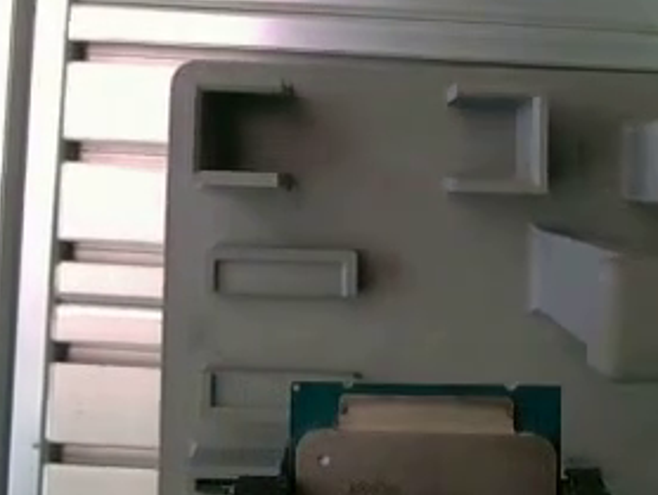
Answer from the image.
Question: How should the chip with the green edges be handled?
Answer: Hold it gently by its edges and avoid touching the contacts underneath.

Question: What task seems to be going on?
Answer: A gripper seems to be moving a computer processor over a grey fixture board.

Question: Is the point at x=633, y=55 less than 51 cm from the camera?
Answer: Yes

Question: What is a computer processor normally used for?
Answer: It carries out a computer's instructions and calculations.

